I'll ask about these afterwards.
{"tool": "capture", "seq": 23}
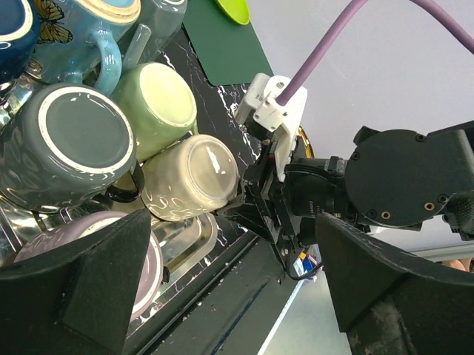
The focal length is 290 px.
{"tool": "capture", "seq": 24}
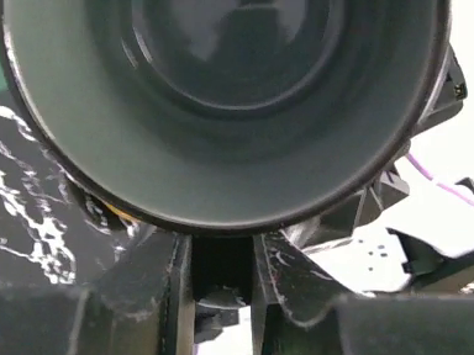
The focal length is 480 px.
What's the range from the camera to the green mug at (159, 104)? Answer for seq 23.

I'd say 28.0cm.

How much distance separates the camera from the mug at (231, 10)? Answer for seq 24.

Roughly 13.7cm.

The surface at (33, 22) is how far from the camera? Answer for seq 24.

About 10.3cm from the camera.

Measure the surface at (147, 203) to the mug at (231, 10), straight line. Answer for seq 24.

Estimated: 6.4cm.

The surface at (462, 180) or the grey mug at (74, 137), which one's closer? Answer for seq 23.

The surface at (462, 180) sits closer.

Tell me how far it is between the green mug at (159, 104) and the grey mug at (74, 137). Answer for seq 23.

Close to 9.5cm.

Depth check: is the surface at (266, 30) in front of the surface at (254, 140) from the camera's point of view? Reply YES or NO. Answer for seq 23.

NO.

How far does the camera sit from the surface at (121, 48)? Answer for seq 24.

About 13.5cm from the camera.

